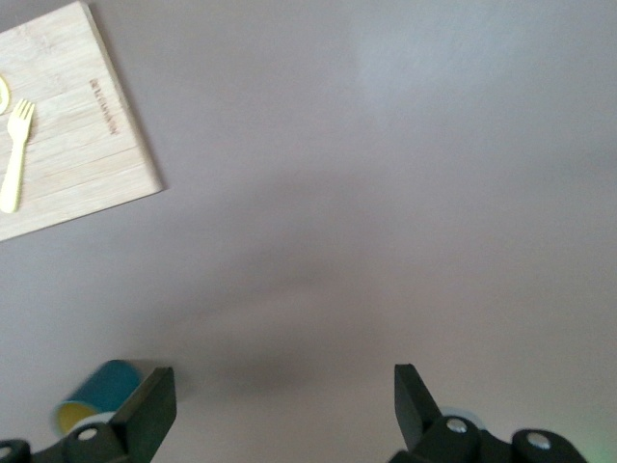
Tell me which of the board seen at 78,173 and the point at 221,390 is more distant from the lens. -> the point at 221,390
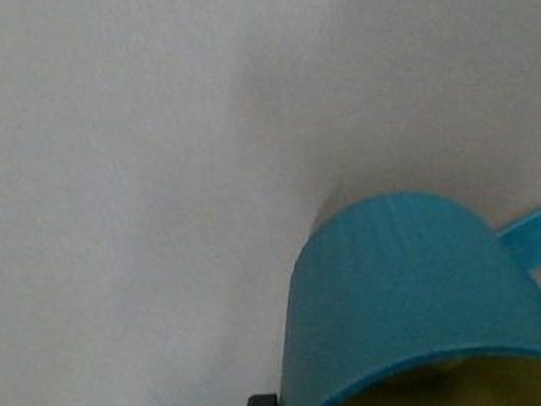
Tell me which of the point at 342,313 and the point at 23,157 is more distant from the lens. -> the point at 23,157
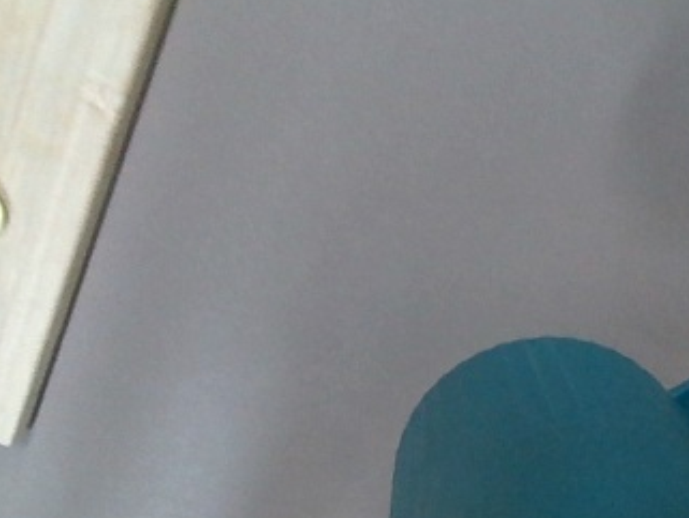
Tell me which of the point at 503,267 and the cup seen at 593,471 is more distant from the lens. -> the point at 503,267
